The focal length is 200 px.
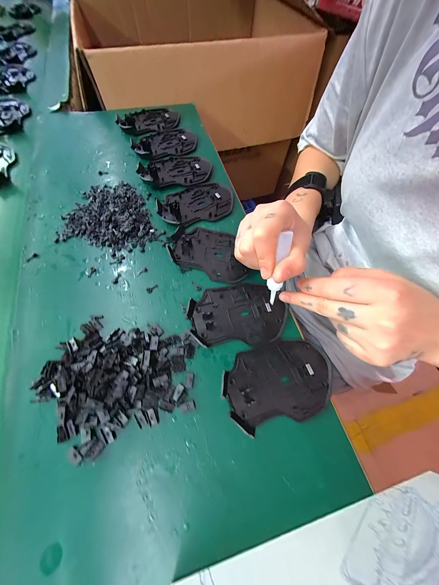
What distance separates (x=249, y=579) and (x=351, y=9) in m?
0.86

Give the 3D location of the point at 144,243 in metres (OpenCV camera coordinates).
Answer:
(-0.100, -0.066, 0.262)

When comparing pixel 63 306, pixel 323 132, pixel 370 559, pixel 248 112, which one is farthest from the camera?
pixel 248 112

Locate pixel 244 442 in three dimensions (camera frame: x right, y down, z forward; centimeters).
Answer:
(2.3, 13.7, 17.9)

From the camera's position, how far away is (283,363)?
8.17 inches

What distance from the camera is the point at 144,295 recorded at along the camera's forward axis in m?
0.23

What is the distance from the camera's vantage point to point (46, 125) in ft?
1.16

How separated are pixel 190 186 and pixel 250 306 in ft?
0.70

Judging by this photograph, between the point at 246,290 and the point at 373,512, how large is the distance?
8.35 inches

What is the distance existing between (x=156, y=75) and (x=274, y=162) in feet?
1.34

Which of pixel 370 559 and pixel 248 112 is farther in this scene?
pixel 248 112

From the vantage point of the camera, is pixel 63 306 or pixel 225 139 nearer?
pixel 63 306

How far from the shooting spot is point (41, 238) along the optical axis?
0.25 m

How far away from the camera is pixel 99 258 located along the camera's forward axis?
0.813 feet

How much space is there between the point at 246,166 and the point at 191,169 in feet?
1.32

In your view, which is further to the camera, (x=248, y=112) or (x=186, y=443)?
(x=248, y=112)

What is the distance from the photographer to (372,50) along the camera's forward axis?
0.19m

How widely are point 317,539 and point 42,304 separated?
12.75 inches

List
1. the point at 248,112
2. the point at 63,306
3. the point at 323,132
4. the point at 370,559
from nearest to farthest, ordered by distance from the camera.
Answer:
the point at 370,559 < the point at 63,306 < the point at 323,132 < the point at 248,112

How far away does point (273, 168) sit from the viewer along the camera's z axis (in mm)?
687

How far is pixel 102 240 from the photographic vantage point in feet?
0.84

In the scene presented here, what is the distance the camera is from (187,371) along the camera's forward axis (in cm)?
20.0

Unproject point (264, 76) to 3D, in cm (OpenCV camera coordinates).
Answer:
(10.2, -49.3, 44.7)
